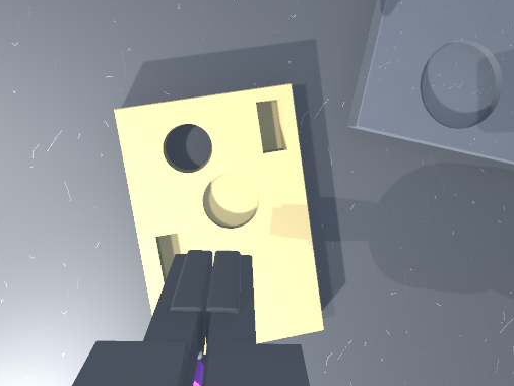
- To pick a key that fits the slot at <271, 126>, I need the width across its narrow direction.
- roughly 0.013 m
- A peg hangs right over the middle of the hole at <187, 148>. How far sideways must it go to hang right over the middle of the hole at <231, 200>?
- roughly 0.037 m
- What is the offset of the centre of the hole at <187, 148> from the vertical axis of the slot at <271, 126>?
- roughly 0.047 m
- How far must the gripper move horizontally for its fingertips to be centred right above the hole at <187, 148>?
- roughly 0.045 m
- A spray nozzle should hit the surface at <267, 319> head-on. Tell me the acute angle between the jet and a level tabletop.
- roughly 90 deg
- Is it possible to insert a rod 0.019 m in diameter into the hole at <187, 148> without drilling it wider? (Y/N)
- Y
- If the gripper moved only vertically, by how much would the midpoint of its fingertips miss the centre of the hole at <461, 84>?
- roughly 0.163 m
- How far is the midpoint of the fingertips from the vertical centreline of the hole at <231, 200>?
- roughly 0.019 m
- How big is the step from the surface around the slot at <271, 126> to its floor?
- roughly 0.013 m
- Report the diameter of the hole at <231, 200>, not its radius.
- roughly 0.031 m
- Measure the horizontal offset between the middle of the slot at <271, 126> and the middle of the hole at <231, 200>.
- roughly 0.046 m
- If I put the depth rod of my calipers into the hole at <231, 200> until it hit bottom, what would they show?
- roughly 0.004 m
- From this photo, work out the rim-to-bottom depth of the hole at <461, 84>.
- roughly 0.005 m
